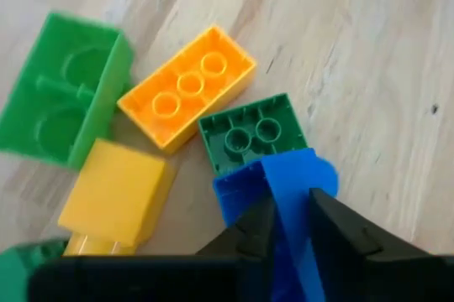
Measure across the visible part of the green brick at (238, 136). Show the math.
Physical size ≈ 4.6 cm
Endpoints: (206, 147), (296, 119)
Size in pixels = √((296 − 206)² + (147 − 119)²) = 94 px
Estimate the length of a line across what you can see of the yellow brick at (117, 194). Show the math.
Physical size ≈ 3.7 cm
Endpoints: (100, 238), (136, 151)
Size in pixels = √((136 − 100)² + (238 − 151)²) = 94 px
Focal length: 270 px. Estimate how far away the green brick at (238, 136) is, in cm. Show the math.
Depth = focal length × physical size / size in pixels = 270 × 4.6 / 94 = 13.2 cm
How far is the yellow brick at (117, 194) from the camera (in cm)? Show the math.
Depth = focal length × physical size / size in pixels = 270 × 3.7 / 94 = 10.6 cm
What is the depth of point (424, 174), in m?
0.163
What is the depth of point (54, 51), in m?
0.109
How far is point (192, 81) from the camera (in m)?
0.126
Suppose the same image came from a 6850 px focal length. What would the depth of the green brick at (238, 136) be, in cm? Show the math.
Depth = focal length × physical size / size in pixels = 6850 × 4.6 / 94 = 335.2 cm
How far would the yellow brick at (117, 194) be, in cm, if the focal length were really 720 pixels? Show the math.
Depth = focal length × physical size / size in pixels = 720 × 3.7 / 94 = 28.3 cm
